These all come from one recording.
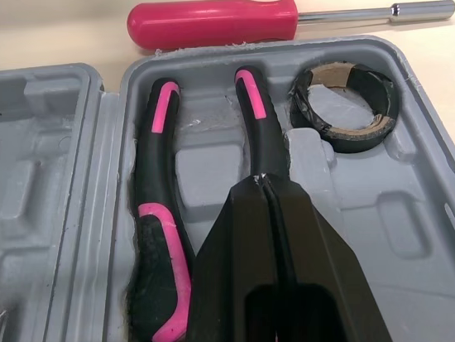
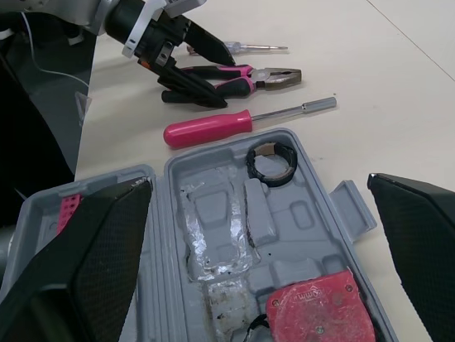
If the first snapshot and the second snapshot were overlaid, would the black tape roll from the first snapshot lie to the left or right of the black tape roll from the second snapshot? Right
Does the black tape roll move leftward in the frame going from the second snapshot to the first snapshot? No
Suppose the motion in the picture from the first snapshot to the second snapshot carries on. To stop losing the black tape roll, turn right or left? Left
